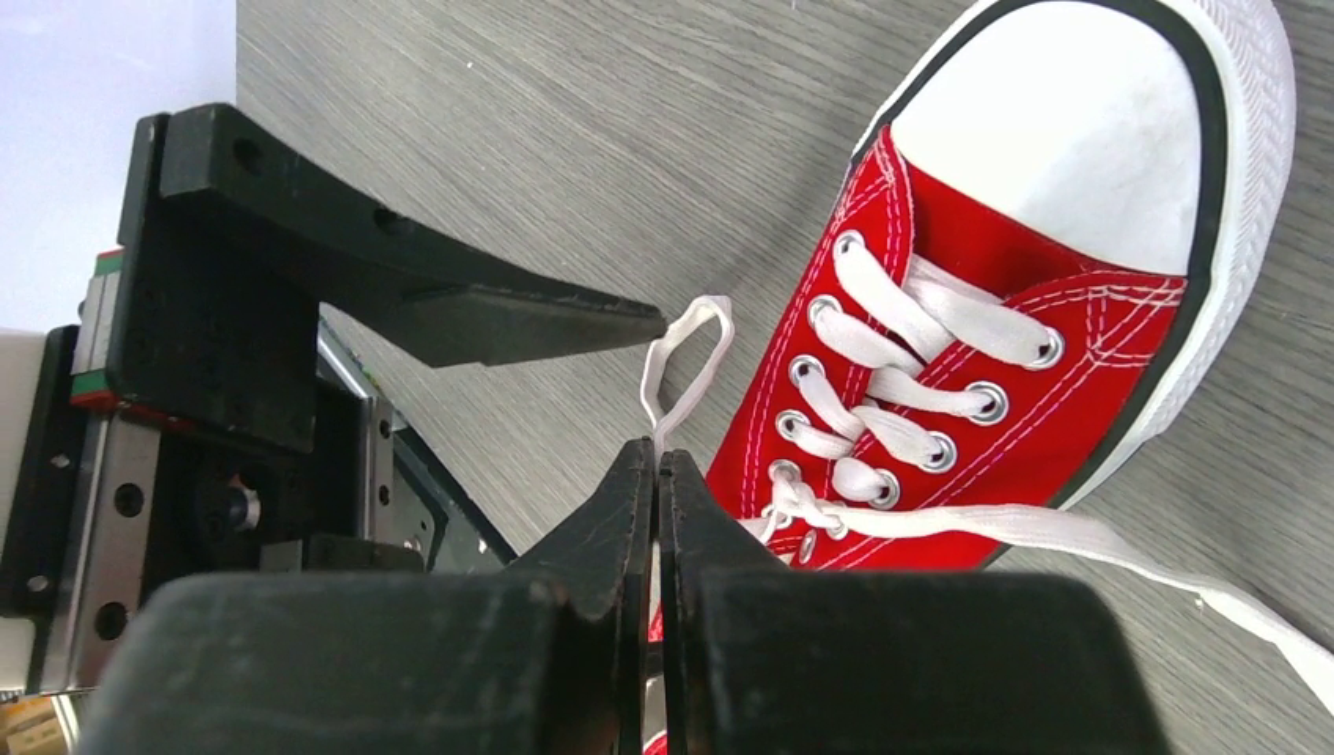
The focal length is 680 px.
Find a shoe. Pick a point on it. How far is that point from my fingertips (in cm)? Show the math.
Where the fingertips would meet: at (656, 456), depth ≈ 14.9 cm
Shoe: at (1026, 283), depth ≈ 14.1 cm
Ahead = object depth − fingertip depth = 14.1 − 14.9 = -0.8 cm
Right of the fingertips ≈ 7.7 cm
Down from the fingertips ≈ -3.7 cm
Distance = √(ahead² + right² + down²) = √((-0.8)² + 7.7² + (-3.7)²) = 8.6 cm
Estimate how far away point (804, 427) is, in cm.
17.6
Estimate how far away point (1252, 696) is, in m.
0.164
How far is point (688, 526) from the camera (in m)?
0.094
